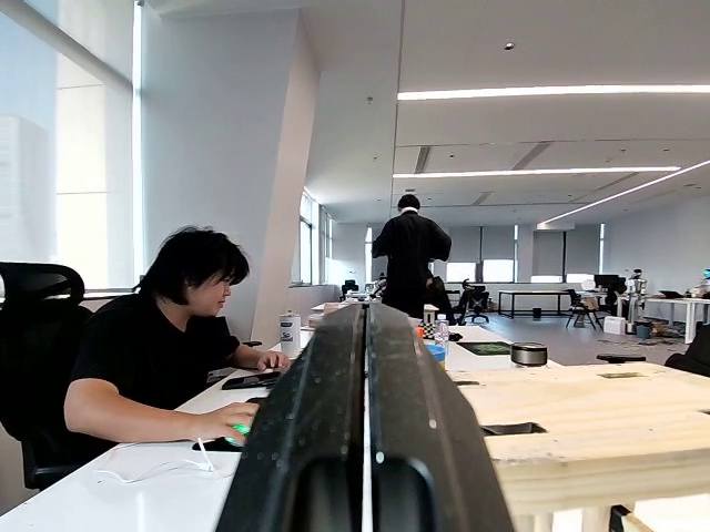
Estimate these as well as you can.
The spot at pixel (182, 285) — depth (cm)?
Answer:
94.6
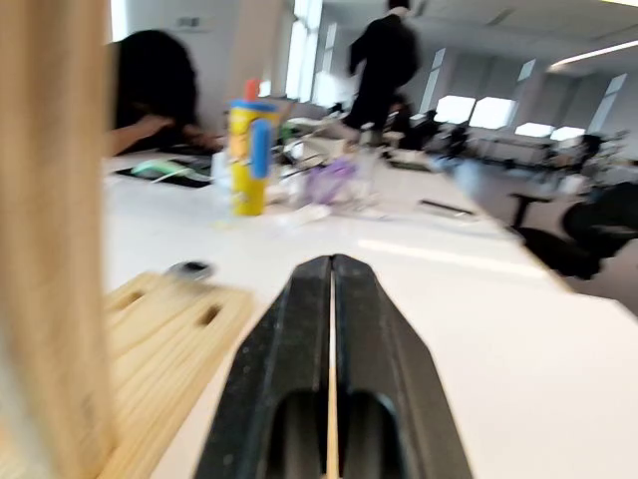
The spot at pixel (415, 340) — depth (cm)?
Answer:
6.2
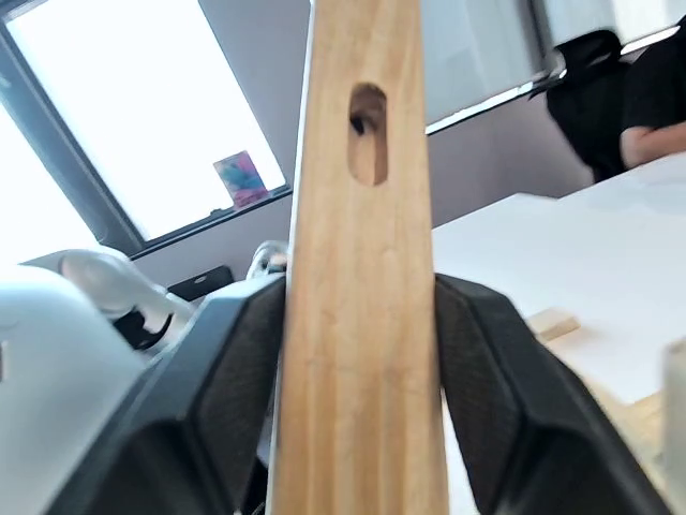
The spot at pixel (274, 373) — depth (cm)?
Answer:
8.5
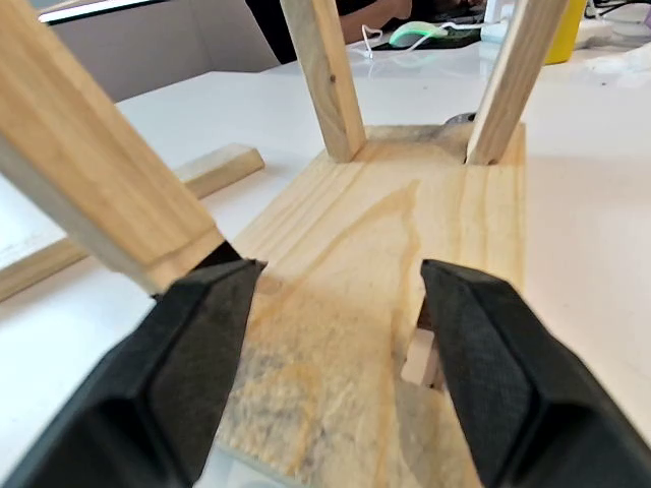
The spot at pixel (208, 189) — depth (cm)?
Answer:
26.5
